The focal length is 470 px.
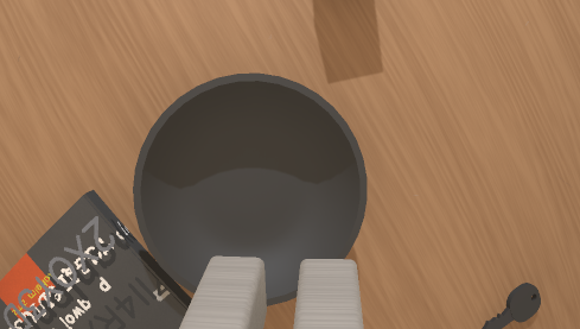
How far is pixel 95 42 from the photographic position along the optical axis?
7.31 inches

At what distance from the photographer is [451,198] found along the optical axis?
0.21 metres

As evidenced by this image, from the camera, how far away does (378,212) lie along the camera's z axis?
20.8 cm

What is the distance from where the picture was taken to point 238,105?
18.6 cm

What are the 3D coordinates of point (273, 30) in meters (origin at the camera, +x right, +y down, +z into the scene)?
(-0.008, -0.058, 0.196)

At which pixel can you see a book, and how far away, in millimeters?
(69,322), 178 millimeters

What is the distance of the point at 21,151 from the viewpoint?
18.4 centimetres

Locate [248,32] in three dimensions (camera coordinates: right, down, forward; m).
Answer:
(-0.018, -0.056, 0.195)

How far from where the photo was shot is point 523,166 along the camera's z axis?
8.57 inches

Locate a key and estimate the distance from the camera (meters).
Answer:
(515,308), 0.219 meters

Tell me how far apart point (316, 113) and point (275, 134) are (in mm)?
21

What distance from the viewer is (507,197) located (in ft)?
0.71

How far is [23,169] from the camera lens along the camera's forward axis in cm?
18.4

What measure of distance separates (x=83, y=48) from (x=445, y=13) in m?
0.16

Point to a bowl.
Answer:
[249, 181]
